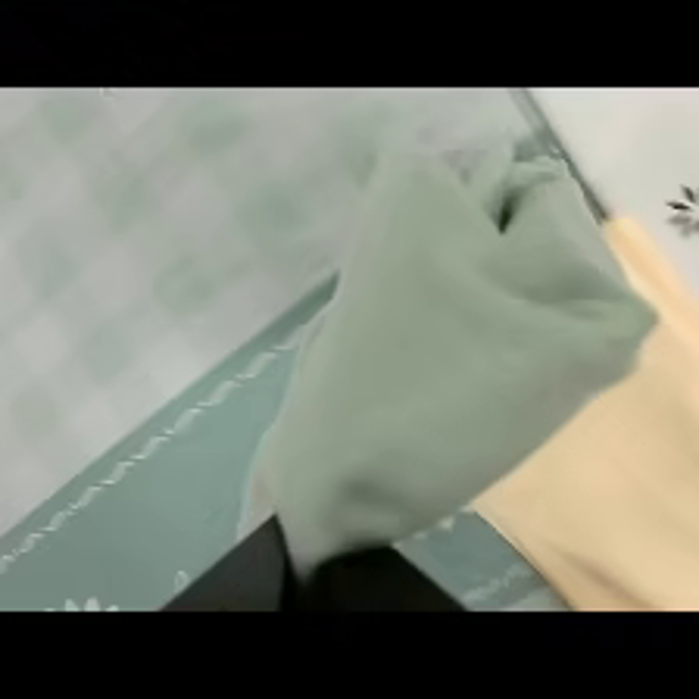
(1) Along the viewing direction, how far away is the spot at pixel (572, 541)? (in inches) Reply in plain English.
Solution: The camera sees the spot at pixel (572, 541) at a depth of 18.4 inches.
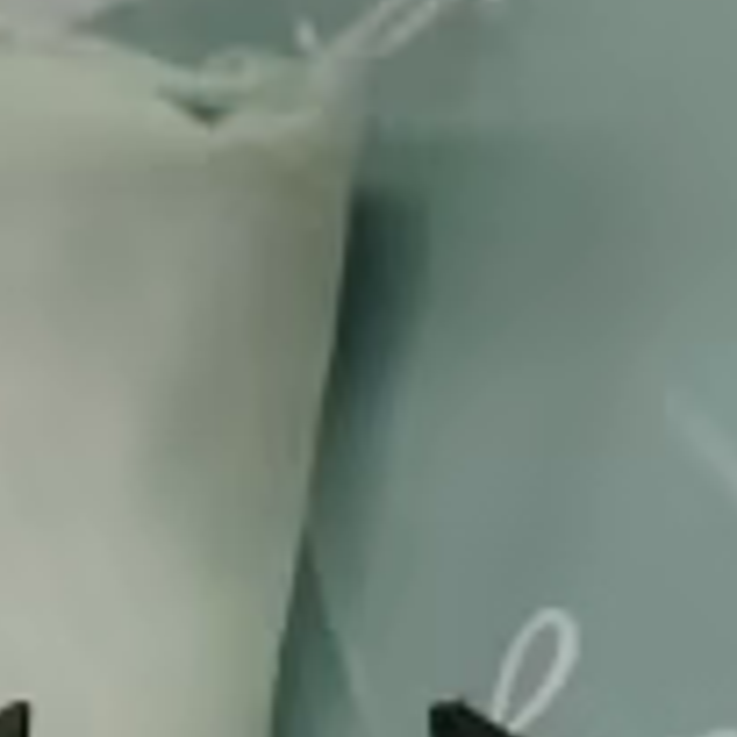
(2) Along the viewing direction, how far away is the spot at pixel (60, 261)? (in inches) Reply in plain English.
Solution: The camera sees the spot at pixel (60, 261) at a depth of 10.7 inches.
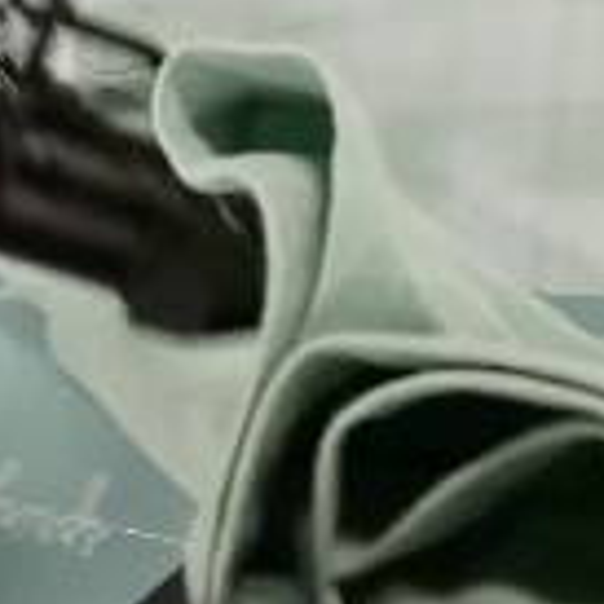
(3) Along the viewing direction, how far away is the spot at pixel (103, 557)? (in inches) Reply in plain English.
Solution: The camera sees the spot at pixel (103, 557) at a depth of 19.9 inches.
